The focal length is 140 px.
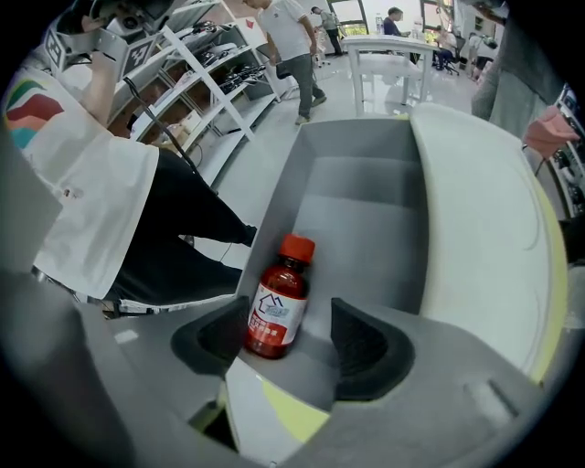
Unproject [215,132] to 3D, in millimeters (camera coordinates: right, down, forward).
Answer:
(-1385, -1839, 2059)

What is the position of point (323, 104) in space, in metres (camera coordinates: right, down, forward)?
(0.472, -1.794, 1.527)

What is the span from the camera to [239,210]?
4.674ft

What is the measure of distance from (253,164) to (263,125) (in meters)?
0.898

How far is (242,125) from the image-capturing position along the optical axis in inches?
66.44

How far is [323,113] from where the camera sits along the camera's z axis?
57.33 inches

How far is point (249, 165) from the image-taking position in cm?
161.9

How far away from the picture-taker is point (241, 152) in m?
1.820

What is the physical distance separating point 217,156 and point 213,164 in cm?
15.2

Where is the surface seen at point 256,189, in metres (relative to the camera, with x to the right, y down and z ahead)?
(-0.360, -0.445, 1.432)

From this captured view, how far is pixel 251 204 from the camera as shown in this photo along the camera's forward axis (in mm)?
1385

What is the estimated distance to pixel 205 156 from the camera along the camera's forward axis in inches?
78.82

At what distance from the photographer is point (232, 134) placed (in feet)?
6.195

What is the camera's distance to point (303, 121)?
1518 millimetres
